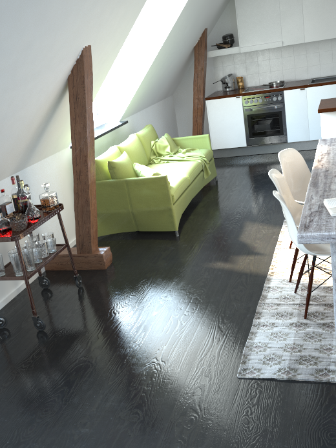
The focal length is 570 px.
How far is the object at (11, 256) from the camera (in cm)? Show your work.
Edge pixels: (15, 248), (15, 272)
True span ≈ 17.0 cm
Span in the image = 272 - 248 = 24 px
Depth = focal length × true span / span in the image = 570 × 17.0 / 24 = 403.8 cm
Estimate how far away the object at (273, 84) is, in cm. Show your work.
Edge pixels: (261, 86), (284, 83)
True span ≈ 33.7 cm
Span in the image = √((284 - 261)² + (86 - 83)²) = 23 px
Depth = focal length × true span / span in the image = 570 × 33.7 / 23 = 835.2 cm
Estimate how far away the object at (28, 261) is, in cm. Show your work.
Edge pixels: (26, 248), (30, 271)
True span ≈ 17.3 cm
Span in the image = √((30 - 26)² + (271 - 248)²) = 23 px
Depth = focal length × true span / span in the image = 570 × 17.3 / 23 = 428.7 cm
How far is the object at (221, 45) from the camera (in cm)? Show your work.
Edge pixels: (211, 46), (232, 45)
True span ≈ 31.6 cm
Span in the image = √((232 - 211)² + (46 - 45)²) = 21 px
Depth = focal length × true span / span in the image = 570 × 31.6 / 21 = 857.7 cm
